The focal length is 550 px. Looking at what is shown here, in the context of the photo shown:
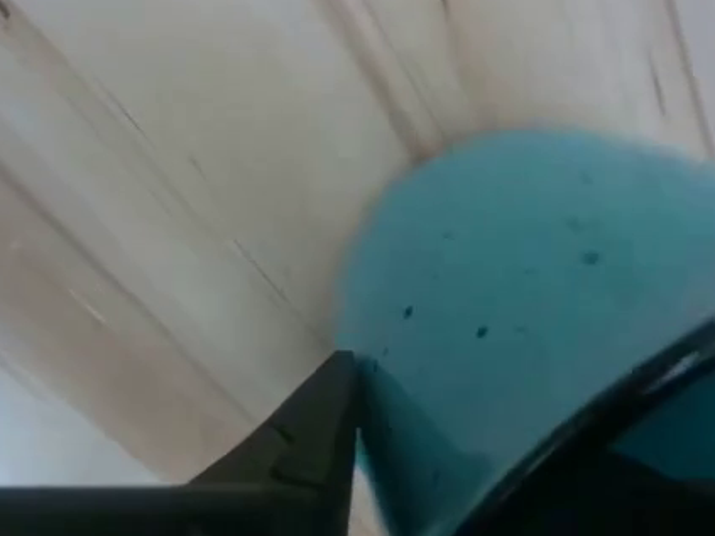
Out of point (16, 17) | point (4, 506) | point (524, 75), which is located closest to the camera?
point (4, 506)

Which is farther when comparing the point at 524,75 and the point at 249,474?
the point at 524,75

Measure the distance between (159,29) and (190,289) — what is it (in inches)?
2.44

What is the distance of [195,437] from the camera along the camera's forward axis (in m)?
0.16

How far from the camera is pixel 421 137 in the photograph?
0.14 metres

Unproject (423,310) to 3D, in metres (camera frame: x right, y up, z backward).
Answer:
(0.011, -0.007, -0.096)

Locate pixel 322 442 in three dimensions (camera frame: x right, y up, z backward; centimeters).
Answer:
(-0.5, -2.2, -6.9)

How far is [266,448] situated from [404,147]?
9.0 cm

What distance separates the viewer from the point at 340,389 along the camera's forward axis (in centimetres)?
8.6

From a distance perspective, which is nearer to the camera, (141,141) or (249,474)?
(249,474)

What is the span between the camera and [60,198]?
0.12 metres

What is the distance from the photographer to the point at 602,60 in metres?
0.14

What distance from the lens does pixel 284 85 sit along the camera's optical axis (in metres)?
0.12

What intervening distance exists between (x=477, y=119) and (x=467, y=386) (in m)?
0.08

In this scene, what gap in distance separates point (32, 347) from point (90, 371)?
1.6 centimetres

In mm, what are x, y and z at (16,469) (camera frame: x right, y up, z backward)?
(-99, -58, -153)

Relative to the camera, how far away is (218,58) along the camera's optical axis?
120 millimetres

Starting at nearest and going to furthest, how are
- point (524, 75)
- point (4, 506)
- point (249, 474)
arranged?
point (4, 506)
point (249, 474)
point (524, 75)

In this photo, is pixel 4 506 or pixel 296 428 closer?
pixel 4 506

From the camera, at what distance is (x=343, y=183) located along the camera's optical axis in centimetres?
13.7

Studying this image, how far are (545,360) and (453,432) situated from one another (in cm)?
1.6

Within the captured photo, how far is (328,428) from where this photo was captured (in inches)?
2.88

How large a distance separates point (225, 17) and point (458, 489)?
10.3 centimetres
